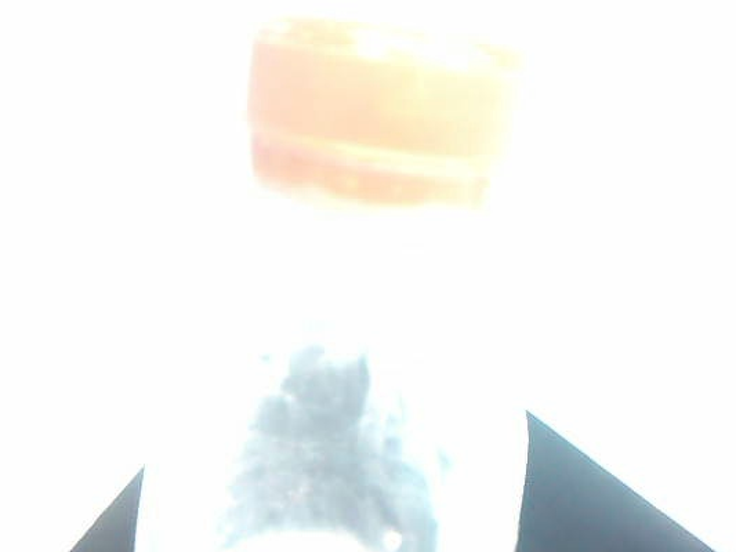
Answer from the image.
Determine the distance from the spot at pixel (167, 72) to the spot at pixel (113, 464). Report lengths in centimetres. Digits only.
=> 23.9
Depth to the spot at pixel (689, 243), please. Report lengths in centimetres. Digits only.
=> 32.0
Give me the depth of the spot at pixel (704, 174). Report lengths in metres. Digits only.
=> 0.329
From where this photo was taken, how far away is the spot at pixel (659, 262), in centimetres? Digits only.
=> 31.9
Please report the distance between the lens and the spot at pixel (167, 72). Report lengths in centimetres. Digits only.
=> 40.6
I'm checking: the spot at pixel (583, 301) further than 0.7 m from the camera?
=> No
